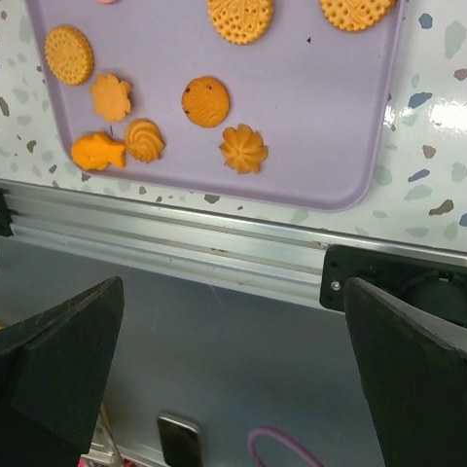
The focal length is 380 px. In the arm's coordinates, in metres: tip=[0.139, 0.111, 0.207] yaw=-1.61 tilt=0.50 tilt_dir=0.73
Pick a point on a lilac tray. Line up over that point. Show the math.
Lilac tray: at (307, 85)
Going straight down, the gripper lands at: (322, 147)
Error right in the image ≈ -0.017 m
Error up in the image ≈ 0.047 m
Image right, in the arm's axes = (cos(yaw), sin(yaw)) = (cos(-1.61), sin(-1.61)) = (-0.039, -0.999)
Image up, in the arm's axes = (-sin(yaw), cos(yaw)) = (0.999, -0.039)
Move = error right × image right + error up × image up = -0.017 × (-0.039, -0.999) + 0.047 × (0.999, -0.039) = (0.048, 0.015) m
Target = tip + move = (0.139, 0.111) + (0.048, 0.015) = (0.187, 0.126) m
Distance to move = √(0.048² + 0.015²) = 0.050 m
Lined up before the move (within 0.02 m)? 0.050 ≥ 0.02, so no
